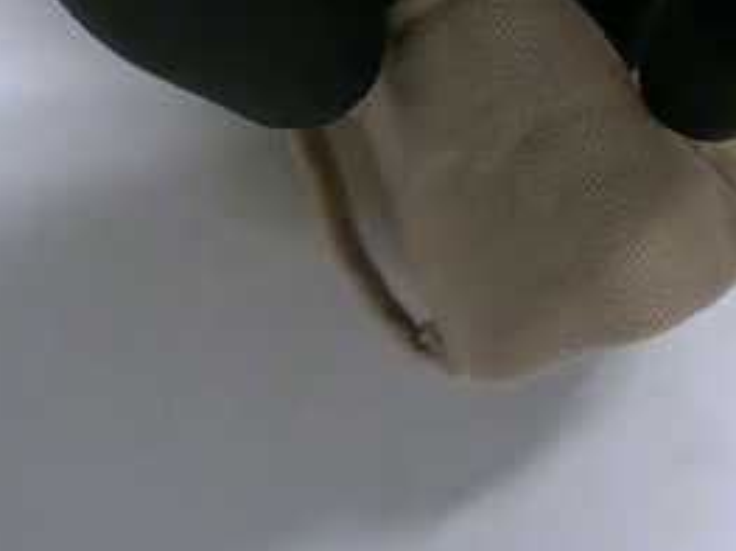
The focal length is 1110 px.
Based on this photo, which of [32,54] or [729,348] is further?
[729,348]

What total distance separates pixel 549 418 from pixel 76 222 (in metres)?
0.086

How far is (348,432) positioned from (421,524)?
19 mm

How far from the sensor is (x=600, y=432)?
201 millimetres

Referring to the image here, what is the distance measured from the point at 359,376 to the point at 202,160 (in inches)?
1.75

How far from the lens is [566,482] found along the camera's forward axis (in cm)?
19.5

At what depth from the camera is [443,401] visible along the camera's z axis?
0.191 metres

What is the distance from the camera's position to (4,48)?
184mm

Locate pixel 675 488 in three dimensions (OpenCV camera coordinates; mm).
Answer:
(57, 40, 203)

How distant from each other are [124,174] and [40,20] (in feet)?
0.099

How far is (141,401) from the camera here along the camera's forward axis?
17.1cm

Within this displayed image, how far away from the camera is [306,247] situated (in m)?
0.192

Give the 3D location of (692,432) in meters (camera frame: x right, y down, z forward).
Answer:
(0.063, 0.030, 0.210)

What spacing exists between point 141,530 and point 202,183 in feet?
0.185

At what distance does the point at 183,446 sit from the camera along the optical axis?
171 mm

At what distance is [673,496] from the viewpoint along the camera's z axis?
202 mm

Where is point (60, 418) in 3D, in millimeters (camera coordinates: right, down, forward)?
(-42, 19, 166)

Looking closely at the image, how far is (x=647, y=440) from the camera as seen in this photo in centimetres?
20.5

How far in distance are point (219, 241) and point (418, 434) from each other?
45 mm
